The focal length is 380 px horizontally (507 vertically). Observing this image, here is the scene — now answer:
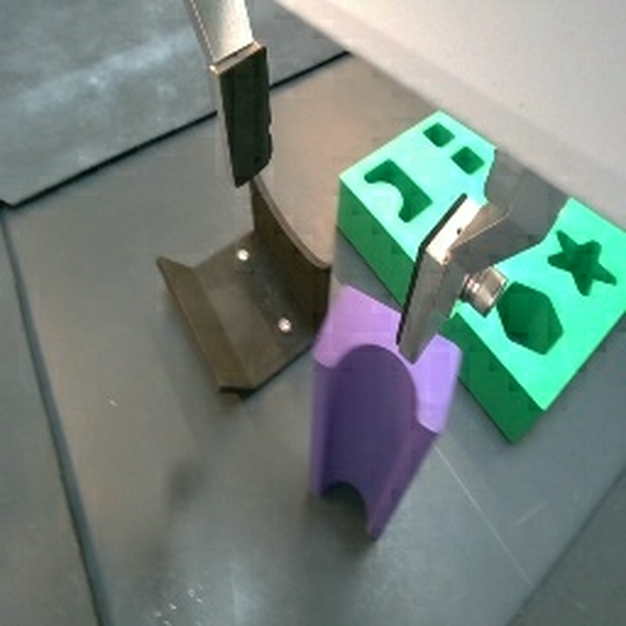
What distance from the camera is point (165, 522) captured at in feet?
0.911

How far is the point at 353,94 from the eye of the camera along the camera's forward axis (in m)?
0.522

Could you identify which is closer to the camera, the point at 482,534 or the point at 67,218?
the point at 482,534

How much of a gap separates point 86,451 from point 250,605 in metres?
0.158

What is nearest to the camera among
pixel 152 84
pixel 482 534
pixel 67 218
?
pixel 482 534

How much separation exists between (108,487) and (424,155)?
36.3cm

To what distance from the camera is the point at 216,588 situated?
0.259 meters

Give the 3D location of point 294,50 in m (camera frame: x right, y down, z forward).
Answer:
(-0.016, -0.275, 0.530)

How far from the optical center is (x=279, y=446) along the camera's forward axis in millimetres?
304

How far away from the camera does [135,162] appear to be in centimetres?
45.2

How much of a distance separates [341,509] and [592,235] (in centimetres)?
29.0

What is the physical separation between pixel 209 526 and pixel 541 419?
0.902 feet

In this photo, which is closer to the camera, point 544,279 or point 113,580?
point 113,580

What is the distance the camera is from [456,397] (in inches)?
12.77

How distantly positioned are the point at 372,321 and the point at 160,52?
16.99 inches

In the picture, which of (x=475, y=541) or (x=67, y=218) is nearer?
(x=475, y=541)

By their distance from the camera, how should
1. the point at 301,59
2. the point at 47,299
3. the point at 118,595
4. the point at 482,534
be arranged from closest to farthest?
the point at 118,595, the point at 482,534, the point at 47,299, the point at 301,59

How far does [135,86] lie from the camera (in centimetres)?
45.4

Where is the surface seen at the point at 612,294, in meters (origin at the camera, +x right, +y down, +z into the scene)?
(0.253, -0.011, 0.312)

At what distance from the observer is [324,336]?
17.2cm

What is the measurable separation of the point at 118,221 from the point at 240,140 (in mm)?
311

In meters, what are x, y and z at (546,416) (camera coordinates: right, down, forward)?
(0.202, 0.066, 0.317)

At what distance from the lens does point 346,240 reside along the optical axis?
402mm
